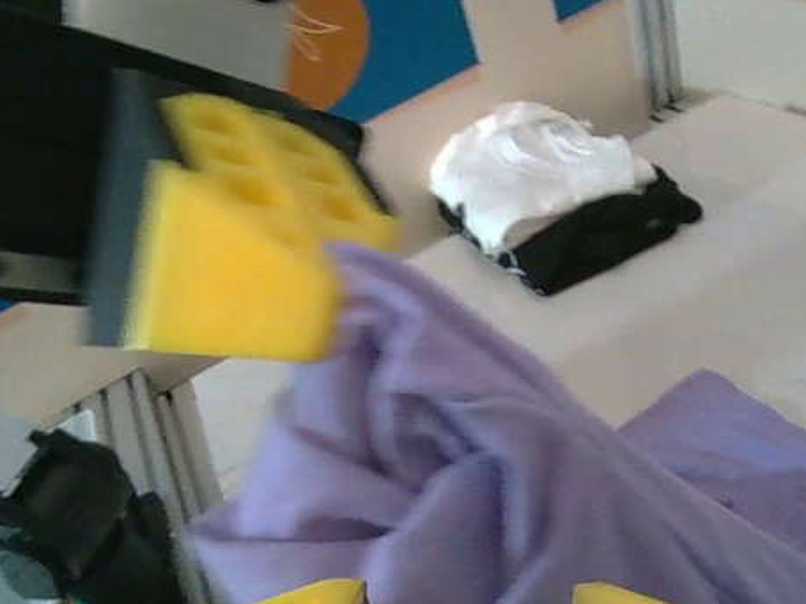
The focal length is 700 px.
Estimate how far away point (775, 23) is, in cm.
71.6
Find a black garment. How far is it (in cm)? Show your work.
Pixel: (592, 240)
Opposite edges: (520, 275), (683, 194)
Size in the image = √((683 − 520)² + (275 − 194)²) = 182 px
Actual size ≈ 17.6 cm
Depth = focal length × actual size ÷ size in the image = 700 × 17.6 ÷ 182 = 67.7 cm
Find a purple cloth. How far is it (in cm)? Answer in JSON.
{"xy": [431, 466], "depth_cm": 13.0}
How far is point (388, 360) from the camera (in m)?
0.121
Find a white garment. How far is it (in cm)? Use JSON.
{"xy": [525, 165], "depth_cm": 71.0}
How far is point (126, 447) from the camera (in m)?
0.658
